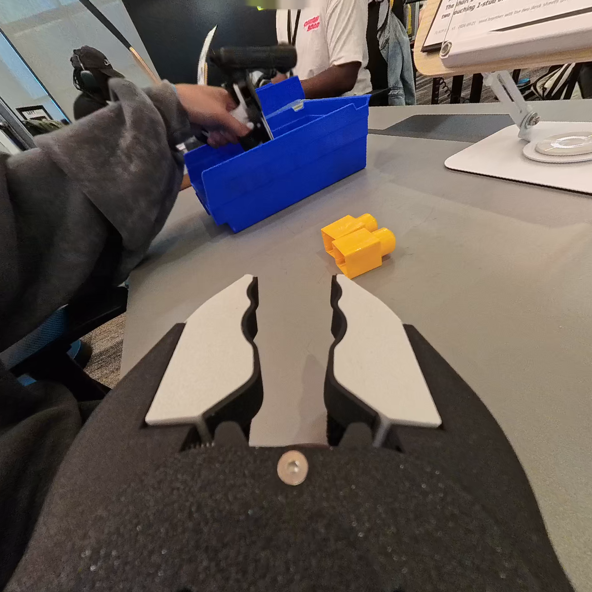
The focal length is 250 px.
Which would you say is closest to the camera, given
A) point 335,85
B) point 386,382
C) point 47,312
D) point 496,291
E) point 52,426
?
point 386,382

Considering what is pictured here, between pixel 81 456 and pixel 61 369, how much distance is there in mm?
475

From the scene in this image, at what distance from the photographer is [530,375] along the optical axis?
15.1cm

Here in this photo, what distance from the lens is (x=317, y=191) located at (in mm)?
430

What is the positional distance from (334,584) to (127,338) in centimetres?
32.5

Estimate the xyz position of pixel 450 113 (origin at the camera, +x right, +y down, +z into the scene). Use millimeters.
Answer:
(324, -385, 523)

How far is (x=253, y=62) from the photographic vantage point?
368mm

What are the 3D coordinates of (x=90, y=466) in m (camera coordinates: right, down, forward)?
(-0.043, 0.036, 0.052)

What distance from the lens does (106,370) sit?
1324mm

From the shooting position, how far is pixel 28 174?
28.8 cm

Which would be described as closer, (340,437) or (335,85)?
(340,437)

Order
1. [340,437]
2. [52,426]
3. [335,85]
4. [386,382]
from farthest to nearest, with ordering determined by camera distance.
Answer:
1. [335,85]
2. [52,426]
3. [340,437]
4. [386,382]

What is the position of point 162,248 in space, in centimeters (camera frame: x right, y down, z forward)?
(-23.9, -8.5, 44.5)

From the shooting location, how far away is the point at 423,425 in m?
0.061

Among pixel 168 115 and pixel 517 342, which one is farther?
pixel 168 115

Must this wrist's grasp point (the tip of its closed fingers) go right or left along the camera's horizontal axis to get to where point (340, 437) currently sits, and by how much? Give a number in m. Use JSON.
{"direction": "right", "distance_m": 0.028}

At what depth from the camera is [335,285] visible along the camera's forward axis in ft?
0.396

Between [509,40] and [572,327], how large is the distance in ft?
0.819

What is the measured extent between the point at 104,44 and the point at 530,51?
5339 millimetres

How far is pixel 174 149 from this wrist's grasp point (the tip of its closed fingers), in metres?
0.373

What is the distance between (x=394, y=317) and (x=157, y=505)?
0.284 feet

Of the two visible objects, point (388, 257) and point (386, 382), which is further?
point (388, 257)

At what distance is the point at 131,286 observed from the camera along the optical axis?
376 millimetres

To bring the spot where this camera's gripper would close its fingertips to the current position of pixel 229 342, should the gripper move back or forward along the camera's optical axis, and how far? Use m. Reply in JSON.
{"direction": "back", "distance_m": 0.059}

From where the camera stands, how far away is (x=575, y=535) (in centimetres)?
10.5

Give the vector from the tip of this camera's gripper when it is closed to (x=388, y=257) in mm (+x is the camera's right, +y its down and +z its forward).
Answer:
(98, -31, 119)

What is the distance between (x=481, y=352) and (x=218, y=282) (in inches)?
10.90
